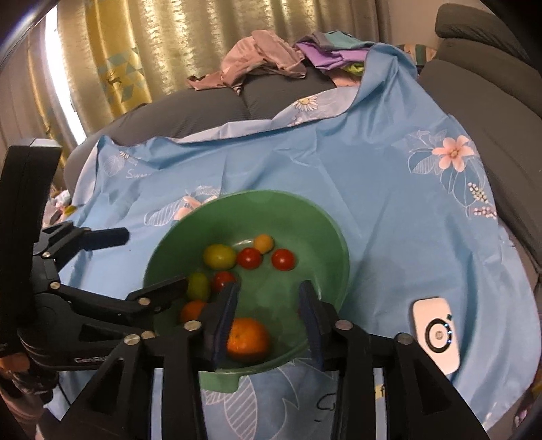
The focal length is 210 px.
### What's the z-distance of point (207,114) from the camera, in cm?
51.9 cm

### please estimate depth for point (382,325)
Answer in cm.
19.0 cm

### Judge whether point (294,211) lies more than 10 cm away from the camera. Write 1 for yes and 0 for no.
1

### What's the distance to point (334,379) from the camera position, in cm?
15.5 cm

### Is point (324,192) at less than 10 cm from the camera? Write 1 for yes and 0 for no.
0

